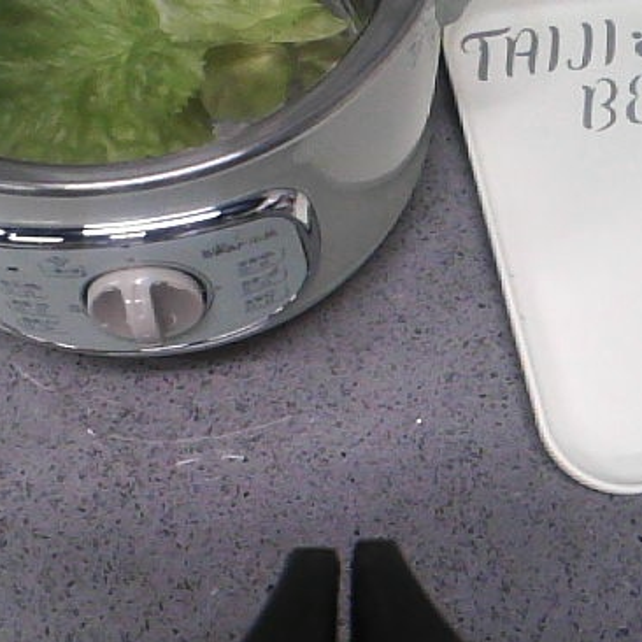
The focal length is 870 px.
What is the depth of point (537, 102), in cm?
42.6
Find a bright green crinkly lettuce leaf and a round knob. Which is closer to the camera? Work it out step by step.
Bright green crinkly lettuce leaf: pixel (76, 79), depth: about 34.6 cm
Round knob: pixel (146, 306), depth: about 27.9 cm
Comparison: 27.9 < 34.6
Closer to the camera: round knob
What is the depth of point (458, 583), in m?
0.342
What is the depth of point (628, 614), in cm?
33.8
